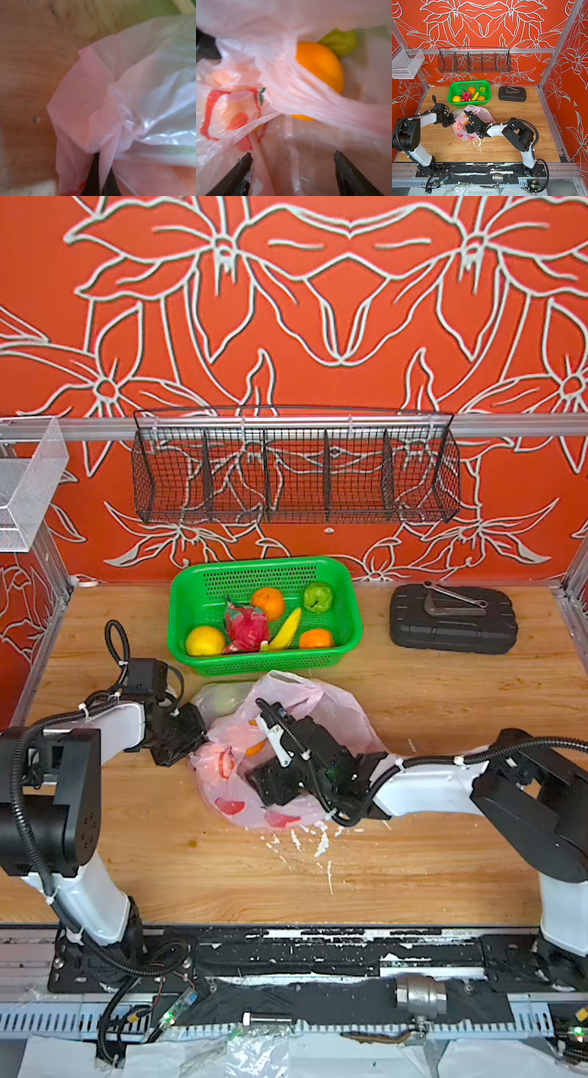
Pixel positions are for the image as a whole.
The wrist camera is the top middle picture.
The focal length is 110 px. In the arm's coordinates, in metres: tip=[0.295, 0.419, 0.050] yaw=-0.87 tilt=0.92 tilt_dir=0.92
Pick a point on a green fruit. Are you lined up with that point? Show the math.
Green fruit: at (341, 42)
Going straight down, the gripper lands at: (300, 155)
Error right in the picture ~ 0.059 m
Error up in the picture ~ 0.111 m
Picture right, in the arm's axes = (cos(yaw), sin(yaw)) = (cos(-0.87), sin(-0.87)) = (0.645, -0.764)
Picture up, in the arm's axes = (-sin(yaw), cos(yaw)) = (0.764, 0.645)
Move = error right * picture right + error up * picture up = 0.059 * (0.645, -0.764) + 0.111 * (0.764, 0.645) = (0.123, 0.027) m
Target = tip + move = (0.295, 0.419) + (0.123, 0.027) = (0.418, 0.446) m
Length of the move = sqrt(0.123**2 + 0.027**2) = 0.126 m
Lined up (within 0.02 m)? 0.126 >= 0.02, so no
